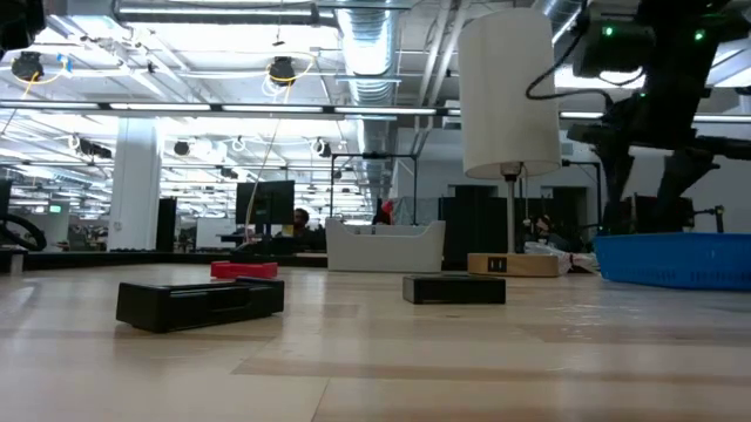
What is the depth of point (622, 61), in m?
0.412
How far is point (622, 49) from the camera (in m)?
0.405
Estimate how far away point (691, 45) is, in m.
0.389
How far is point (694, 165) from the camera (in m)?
0.420
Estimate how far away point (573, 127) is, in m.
0.452
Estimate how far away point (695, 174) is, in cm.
42.5
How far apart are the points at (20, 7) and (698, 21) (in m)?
0.804
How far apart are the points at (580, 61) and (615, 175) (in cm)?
13.6
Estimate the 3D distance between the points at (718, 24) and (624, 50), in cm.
8.4
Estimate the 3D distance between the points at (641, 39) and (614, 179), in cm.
15.1
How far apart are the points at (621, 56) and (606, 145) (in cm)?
9.4
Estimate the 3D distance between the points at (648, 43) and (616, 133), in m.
0.093
